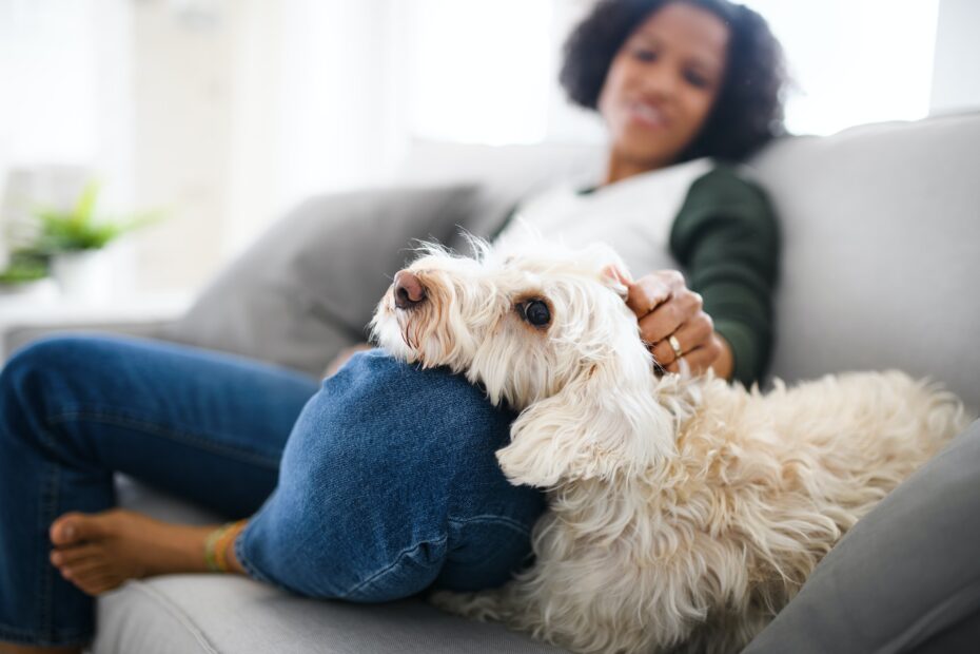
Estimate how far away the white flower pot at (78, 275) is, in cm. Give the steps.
Edges: (52, 275), (112, 275)
Physical size ≈ 22.5 cm
Size in pixels = 112 − 52 = 60 px
Focal length ≈ 690 px
Depth = focal length × physical size / size in pixels = 690 × 22.5 / 60 = 258.8 cm
